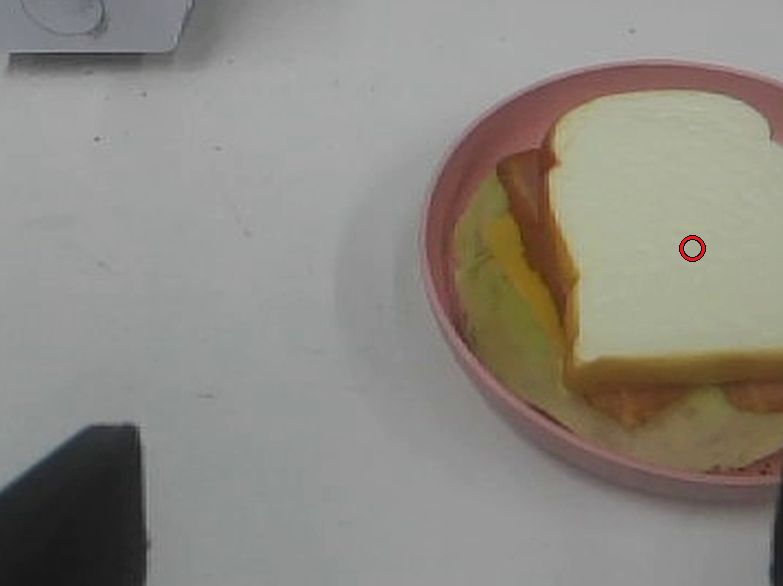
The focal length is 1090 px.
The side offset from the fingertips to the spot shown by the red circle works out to 9.0 cm right.
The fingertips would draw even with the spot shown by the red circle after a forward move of 26.5 cm.
